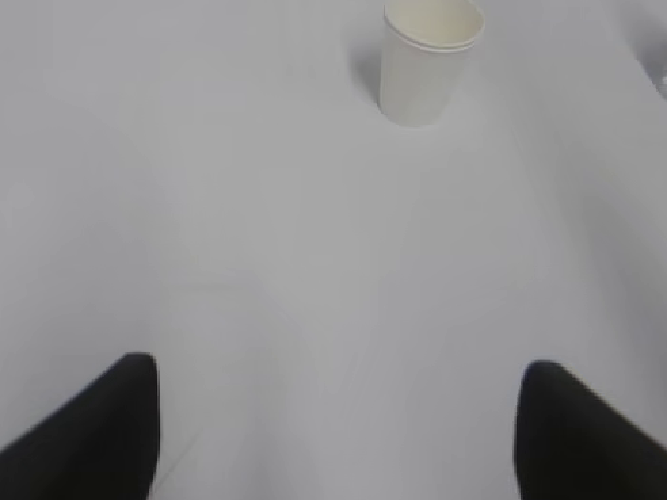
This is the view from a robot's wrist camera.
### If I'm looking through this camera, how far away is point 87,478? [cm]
8.8 centimetres

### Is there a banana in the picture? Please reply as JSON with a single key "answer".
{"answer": "no"}

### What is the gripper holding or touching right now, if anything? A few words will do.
Nothing that can be seen

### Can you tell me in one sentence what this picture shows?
A plain white cup stands near the top of a pale, mostly bare surface, with two dark, blurry gripper fingers in the bottom corners.

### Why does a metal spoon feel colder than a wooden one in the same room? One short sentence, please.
Metal conducts heat away from your hand faster than wood does.

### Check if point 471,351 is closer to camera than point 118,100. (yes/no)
yes

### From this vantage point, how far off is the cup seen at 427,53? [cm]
44.2 centimetres

